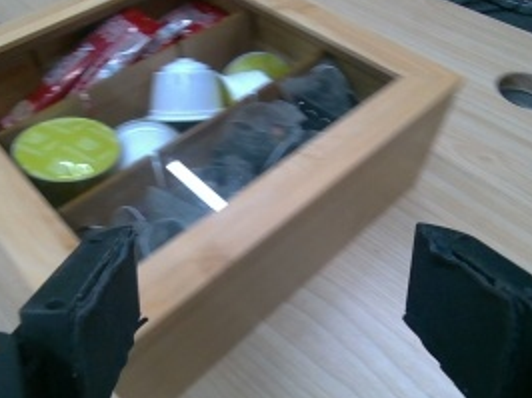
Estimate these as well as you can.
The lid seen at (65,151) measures 2.1 inches across.
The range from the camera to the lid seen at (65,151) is 8.9 inches.
